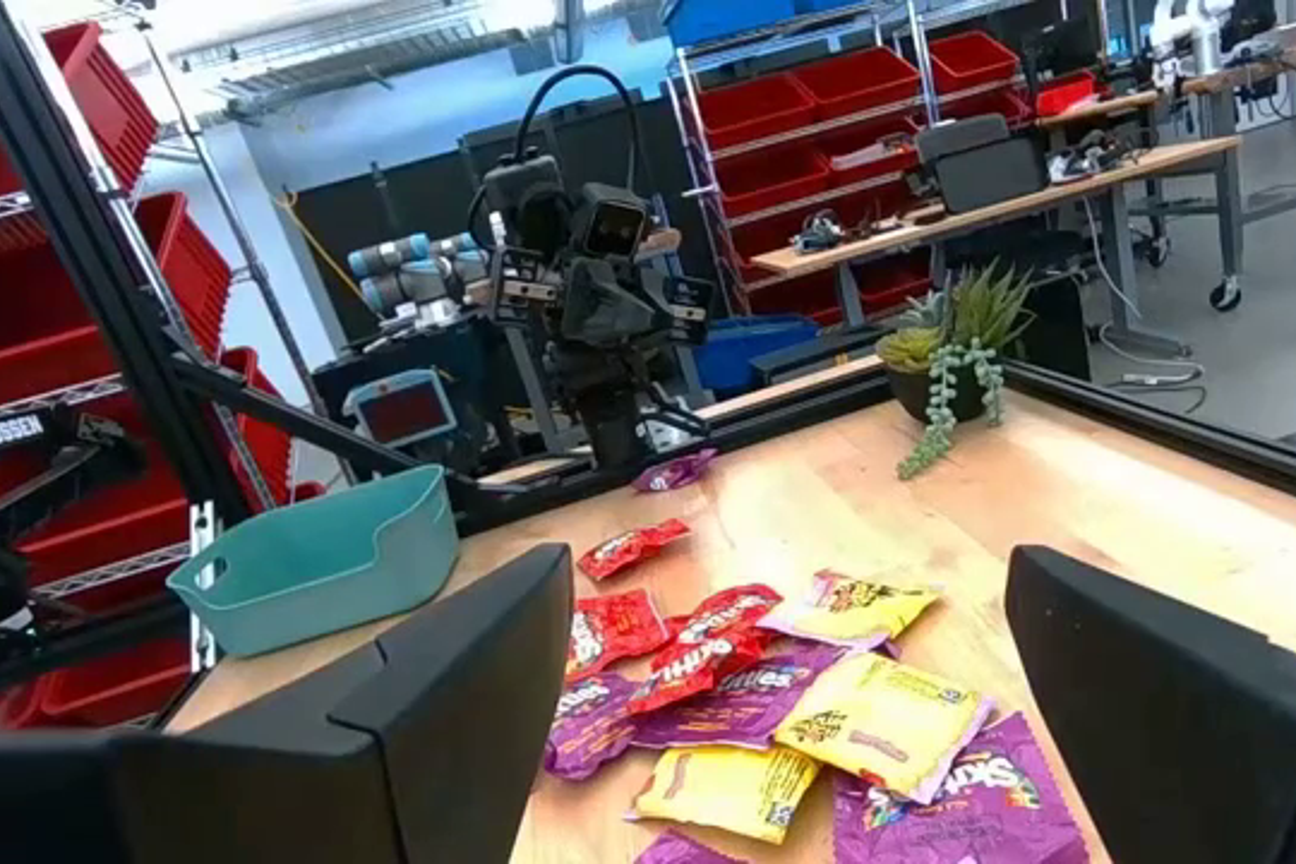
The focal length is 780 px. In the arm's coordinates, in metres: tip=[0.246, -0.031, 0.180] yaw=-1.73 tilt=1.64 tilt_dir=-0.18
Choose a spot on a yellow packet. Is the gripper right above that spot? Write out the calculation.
Yellow packet: pixel (726, 788)
Going straight down, the gripper lands: below the picture
Error right in the picture ≈ -0.061 m
Error up in the picture ≈ 0.176 m
Picture right, in the arm's axes = (cos(yaw), sin(yaw)) = (cos(-1.73), sin(-1.73)) = (-0.159, -0.987)
Picture up, in the arm's axes = (-sin(yaw), cos(yaw)) = (0.987, -0.159)
Move = error right × picture right + error up × picture up = -0.061 × (-0.159, -0.987) + 0.176 × (0.987, -0.159) = (0.183, 0.032) m
Target = tip + move = (0.246, -0.031) + (0.183, 0.032) = (0.429, 0.001) m
Distance to move = √(0.183² + 0.032²) = 0.186 m
Lined up (within 0.02 m)? 0.186 ≥ 0.02, so no
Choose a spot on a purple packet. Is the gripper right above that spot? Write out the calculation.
Purple packet: pixel (997, 819)
Going straight down, the gripper lands: below the picture
Error right in the picture ≈ 0.041 m
Error up in the picture ≈ 0.132 m
Picture right, in the arm's axes = (cos(yaw), sin(yaw)) = (cos(-1.73), sin(-1.73)) = (-0.159, -0.987)
Picture up, in the arm's axes = (-sin(yaw), cos(yaw)) = (0.987, -0.159)
Move = error right × picture right + error up × picture up = 0.041 × (-0.159, -0.987) + 0.132 × (0.987, -0.159) = (0.124, -0.061) m
Target = tip + move = (0.246, -0.031) + (0.124, -0.061) = (0.370, -0.092) m
Distance to move = √(0.124² + (-0.061)²) = 0.138 m
Lined up (within 0.02 m)? 0.138 ≥ 0.02, so no
